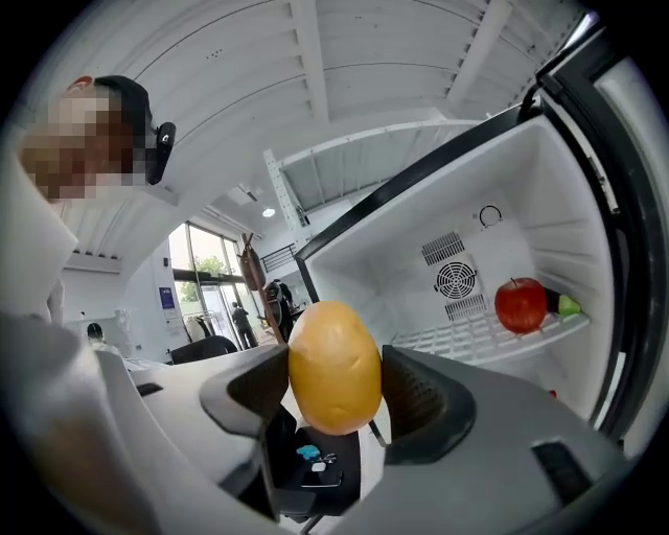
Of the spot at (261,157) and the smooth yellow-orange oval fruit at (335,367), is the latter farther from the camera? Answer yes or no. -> no
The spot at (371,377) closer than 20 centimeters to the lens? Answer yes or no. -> yes
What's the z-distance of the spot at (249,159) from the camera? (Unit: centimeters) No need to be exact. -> 133 centimeters
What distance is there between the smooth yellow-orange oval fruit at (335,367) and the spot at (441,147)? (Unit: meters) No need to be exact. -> 0.21 meters
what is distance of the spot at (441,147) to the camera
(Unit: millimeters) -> 119 millimeters
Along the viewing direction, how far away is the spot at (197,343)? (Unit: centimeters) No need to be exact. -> 56 centimeters
